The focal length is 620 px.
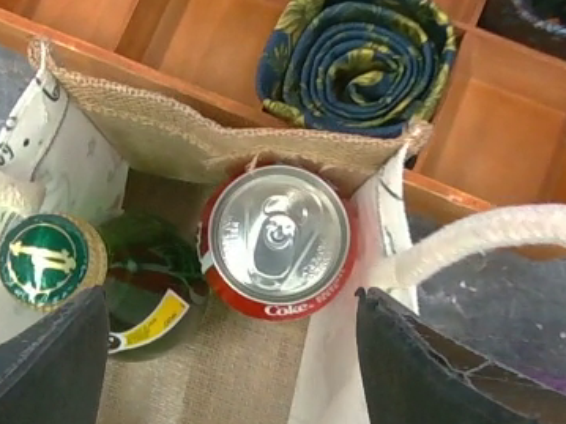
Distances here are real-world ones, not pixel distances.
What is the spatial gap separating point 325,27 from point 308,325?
0.159 meters

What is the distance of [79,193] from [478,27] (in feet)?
0.729

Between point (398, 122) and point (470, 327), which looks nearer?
point (398, 122)

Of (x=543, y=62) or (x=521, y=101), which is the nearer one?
(x=543, y=62)

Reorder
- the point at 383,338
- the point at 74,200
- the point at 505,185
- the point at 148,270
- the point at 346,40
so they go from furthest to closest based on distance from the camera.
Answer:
1. the point at 505,185
2. the point at 346,40
3. the point at 74,200
4. the point at 148,270
5. the point at 383,338

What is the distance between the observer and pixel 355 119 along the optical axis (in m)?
0.321

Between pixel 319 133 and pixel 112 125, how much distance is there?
0.090 metres

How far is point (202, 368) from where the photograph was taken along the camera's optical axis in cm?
33.3

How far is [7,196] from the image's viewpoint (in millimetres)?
197

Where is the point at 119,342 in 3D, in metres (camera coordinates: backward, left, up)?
(-0.218, 0.060, -0.048)

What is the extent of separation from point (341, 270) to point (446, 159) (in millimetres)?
152

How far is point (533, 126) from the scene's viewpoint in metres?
0.364

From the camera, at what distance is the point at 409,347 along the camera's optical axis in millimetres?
107

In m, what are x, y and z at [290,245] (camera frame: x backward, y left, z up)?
(-0.231, -0.003, -0.013)

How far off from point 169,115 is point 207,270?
64 millimetres

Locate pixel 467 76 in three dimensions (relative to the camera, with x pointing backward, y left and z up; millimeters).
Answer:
(-364, -105, 77)

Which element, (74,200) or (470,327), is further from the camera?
(470,327)

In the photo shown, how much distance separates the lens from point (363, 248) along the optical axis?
0.763ft

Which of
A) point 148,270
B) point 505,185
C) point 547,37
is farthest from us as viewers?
point 505,185

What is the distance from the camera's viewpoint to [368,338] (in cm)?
13.9

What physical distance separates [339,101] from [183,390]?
17.7 cm

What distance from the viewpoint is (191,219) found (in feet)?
1.127

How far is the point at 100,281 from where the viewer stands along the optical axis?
0.169 metres
